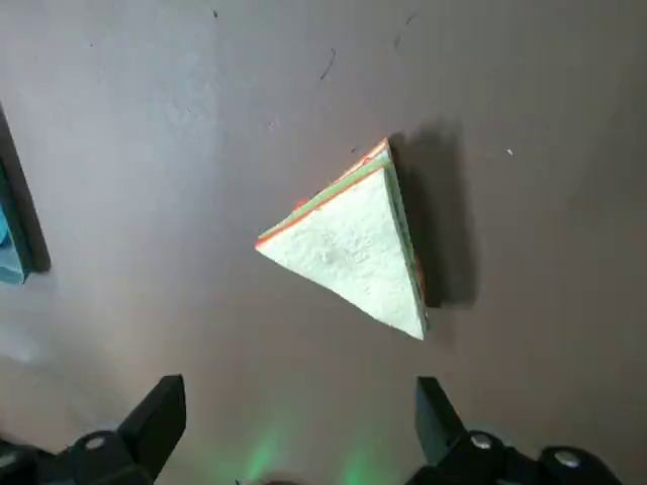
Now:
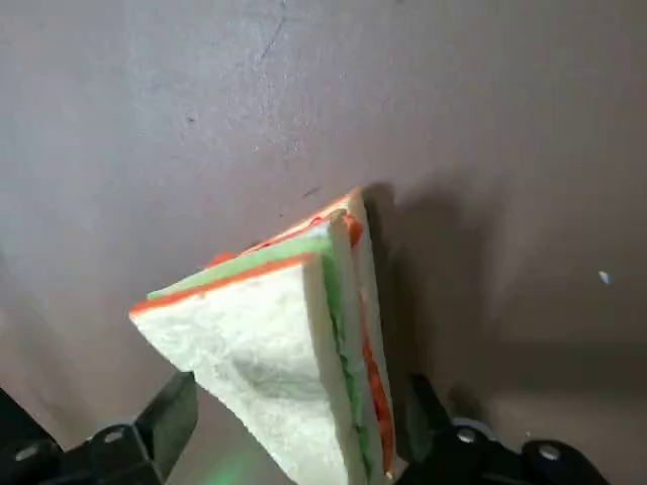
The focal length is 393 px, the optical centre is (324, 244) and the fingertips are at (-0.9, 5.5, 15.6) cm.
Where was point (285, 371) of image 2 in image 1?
[375, 234]
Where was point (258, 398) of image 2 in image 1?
[353, 267]
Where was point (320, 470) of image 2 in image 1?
[396, 298]
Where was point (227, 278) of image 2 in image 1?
[337, 192]
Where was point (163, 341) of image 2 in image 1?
[285, 253]
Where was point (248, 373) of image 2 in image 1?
[348, 249]
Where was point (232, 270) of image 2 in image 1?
[339, 187]
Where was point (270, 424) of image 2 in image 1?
[362, 283]
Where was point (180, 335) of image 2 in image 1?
[300, 243]
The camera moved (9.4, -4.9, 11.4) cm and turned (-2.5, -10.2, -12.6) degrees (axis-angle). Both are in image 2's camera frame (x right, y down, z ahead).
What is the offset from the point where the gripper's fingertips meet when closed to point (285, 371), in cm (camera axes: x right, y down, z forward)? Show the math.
Match in image 1: (375, 234)
Lens distortion: small
Without the rotation = (375, 234) rotated by (2.5, 10.2, 12.6) degrees = (451, 236)
Disparity in x = 451 − 285 = 166 px
Pixels from centre = 451 − 324 = 127 px
Depth = (focal length × move right − pixels from centre × move ahead) / disparity = (393 × 9.4 − 127 × 11.4) / 166 = (3694.2 − 1447.8) / 166 = 2246.4 / 166 = 13.5 cm
Right of the camera = (x − centre x) × depth / focal length = (285 − 324) × 13.5 / 393 = -1.3 cm
Down from the camera = (y − centre y) × depth / focal length = (371 − 244) × 13.5 / 393 = 4.4 cm
Offset = (right, down, depth) − fingertips = (-1.3, 4.4, 13.5) − (-0.9, 5.5, 15.6) = (-0.4, -1.1, -2.1) cm
Is that point where the fingertips would close? maybe
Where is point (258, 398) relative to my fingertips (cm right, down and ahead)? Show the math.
Match in image 1: (353, 267)
Lens distortion: small
Without the rotation = (353, 267) rotated by (2.5, 10.2, 12.6) degrees = (420, 264)
Disparity in x = 420 − 258 = 162 px
Pixels from centre = 420 − 324 = 96 px
Depth = (focal length × move right − pixels from centre × move ahead) / disparity = (393 × 9.4 − 96 × 11.4) / 162 = (3694.2 − 1094.4) / 162 = 2599.8 / 162 = 16.0 cm
Right of the camera = (x − centre x) × depth / focal length = (258 − 324) × 16.0 / 393 = -2.7 cm
Down from the camera = (y − centre y) × depth / focal length = (398 − 244) × 16.0 / 393 = 6.3 cm
Offset = (right, down, depth) − fingertips = (-2.7, 6.3, 16.0) − (-0.9, 5.5, 15.6) = (-1.8, 0.8, 0.4) cm
Is that point where the fingertips would close? yes
